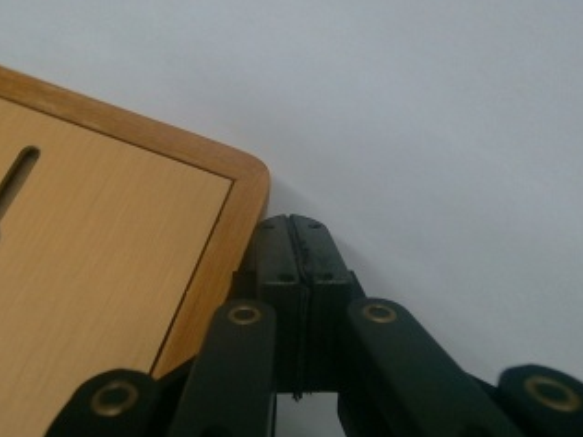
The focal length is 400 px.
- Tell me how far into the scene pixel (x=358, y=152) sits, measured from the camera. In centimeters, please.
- The depth is 13 centimeters.
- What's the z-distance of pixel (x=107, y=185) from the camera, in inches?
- Maybe 4 inches.
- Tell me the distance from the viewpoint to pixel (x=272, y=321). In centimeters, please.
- The depth is 7 centimeters.
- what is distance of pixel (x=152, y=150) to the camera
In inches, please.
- Looks like 4 inches.
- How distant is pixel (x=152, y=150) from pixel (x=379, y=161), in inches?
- Around 3 inches, point to point.
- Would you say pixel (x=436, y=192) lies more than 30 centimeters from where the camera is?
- no
